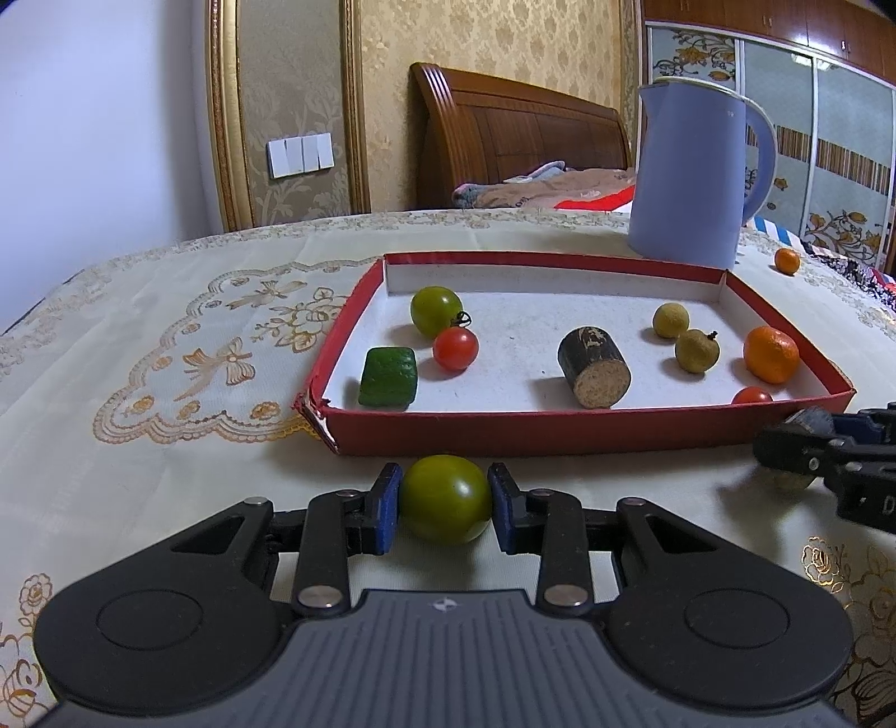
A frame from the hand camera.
**Question:** With the camera looking straight north, which compass direction, west or east, leads from the small orange seen at (787, 261) toward the green tomato seen at (447, 497)?
**Answer:** West.

**Question:** For the quickest grab of the blue kettle, should the gripper parked at the right or left edge of the picture be used?
**Answer:** Right.

**Question:** In image terms, which way, left or right, should the gripper shift to go from the green tomato seen at (447, 497) over to the blue kettle?
**Answer:** Right.

**Question:** For an observer way out past the small orange seen at (787, 261) and the green cucumber chunk, facing the camera, which would be the background object, the small orange seen at (787, 261) or the green cucumber chunk?
**Answer:** The green cucumber chunk.

**Question:** Suppose the image is mirrored so that its left and right trade places. Is the small orange seen at (787, 261) then on the left or right side?
**Answer:** Left.

